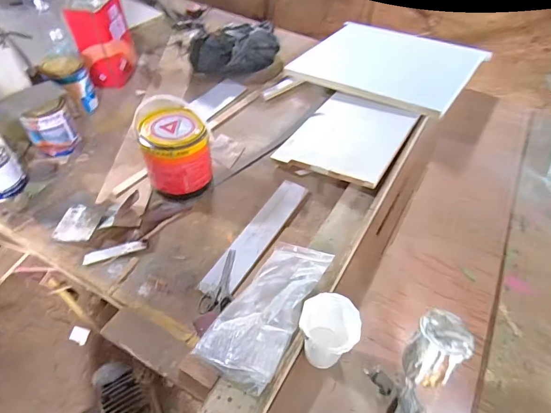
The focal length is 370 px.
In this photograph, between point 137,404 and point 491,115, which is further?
point 491,115

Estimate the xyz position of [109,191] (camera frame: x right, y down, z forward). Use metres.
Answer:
(-0.393, -0.037, 0.919)

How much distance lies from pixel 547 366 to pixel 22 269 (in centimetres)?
172.0

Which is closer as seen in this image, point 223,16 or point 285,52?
point 285,52

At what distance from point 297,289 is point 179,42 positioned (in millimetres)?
1084

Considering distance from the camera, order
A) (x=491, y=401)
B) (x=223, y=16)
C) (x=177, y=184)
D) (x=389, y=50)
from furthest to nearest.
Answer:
1. (x=223, y=16)
2. (x=389, y=50)
3. (x=177, y=184)
4. (x=491, y=401)

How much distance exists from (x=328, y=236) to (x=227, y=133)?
45.4cm

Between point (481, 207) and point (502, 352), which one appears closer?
point (502, 352)

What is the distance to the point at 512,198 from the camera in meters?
0.907

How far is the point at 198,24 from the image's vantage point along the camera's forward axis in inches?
59.27

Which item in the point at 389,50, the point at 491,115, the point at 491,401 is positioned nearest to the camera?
the point at 491,401

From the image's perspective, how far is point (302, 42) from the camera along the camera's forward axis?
144.5 centimetres

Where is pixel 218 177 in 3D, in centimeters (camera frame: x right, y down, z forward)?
(-14.4, -7.5, 95.7)

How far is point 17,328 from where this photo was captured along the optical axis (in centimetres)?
149.9

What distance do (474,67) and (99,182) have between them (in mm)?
1185

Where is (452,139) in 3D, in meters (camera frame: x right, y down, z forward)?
(0.531, -0.201, 1.084)

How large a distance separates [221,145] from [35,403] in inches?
45.34

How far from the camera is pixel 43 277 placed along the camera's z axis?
1578mm

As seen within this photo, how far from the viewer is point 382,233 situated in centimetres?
84.3

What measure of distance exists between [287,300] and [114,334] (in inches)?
12.46

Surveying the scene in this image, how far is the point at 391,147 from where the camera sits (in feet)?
3.055

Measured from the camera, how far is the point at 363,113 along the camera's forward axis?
1065 mm

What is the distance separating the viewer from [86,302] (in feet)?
5.070
